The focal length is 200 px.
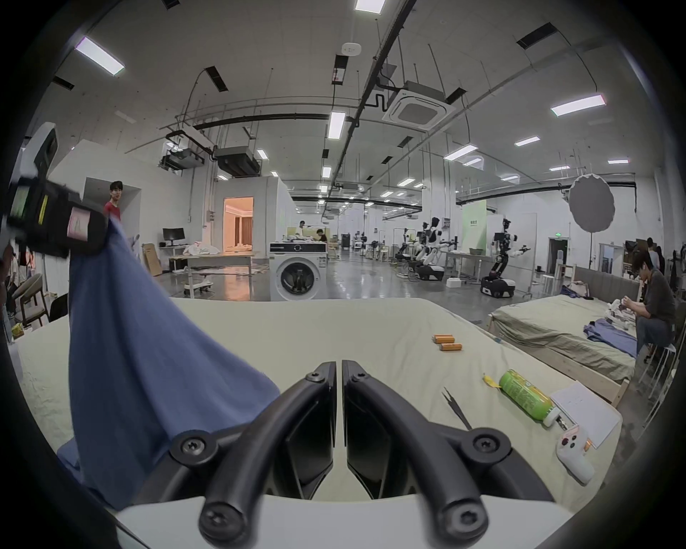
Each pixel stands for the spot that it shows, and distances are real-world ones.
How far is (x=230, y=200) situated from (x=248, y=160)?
2029mm

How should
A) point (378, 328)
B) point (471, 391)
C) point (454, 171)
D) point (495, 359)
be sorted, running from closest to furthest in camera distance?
point (471, 391)
point (495, 359)
point (378, 328)
point (454, 171)

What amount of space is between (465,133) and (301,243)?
25.268ft

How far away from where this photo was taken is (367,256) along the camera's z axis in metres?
8.02

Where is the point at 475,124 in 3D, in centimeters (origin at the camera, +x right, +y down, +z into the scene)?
(440.4, -501.8, 455.6)

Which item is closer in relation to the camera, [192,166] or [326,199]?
[192,166]

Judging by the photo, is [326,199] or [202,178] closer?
[202,178]

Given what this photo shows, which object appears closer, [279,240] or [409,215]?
[279,240]

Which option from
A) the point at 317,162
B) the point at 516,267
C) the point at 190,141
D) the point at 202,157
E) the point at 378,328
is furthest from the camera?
the point at 317,162

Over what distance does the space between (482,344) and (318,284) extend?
67.02 inches

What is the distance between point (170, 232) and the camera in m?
4.34

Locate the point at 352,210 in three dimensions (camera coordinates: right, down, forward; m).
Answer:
(0.387, -2.660, 8.084)

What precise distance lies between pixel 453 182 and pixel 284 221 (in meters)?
6.59

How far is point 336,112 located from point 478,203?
400.1cm

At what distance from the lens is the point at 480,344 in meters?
0.56

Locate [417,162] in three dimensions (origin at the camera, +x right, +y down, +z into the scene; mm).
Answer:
(3054, -4655, 7201)

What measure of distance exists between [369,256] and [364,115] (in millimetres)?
5239

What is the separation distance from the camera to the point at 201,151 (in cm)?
467.3

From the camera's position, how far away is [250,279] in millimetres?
2150

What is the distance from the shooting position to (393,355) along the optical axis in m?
0.53

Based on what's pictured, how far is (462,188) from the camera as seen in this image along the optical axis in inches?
349.48

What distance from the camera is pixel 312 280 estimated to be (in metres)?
2.12

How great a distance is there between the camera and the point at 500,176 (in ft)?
24.42
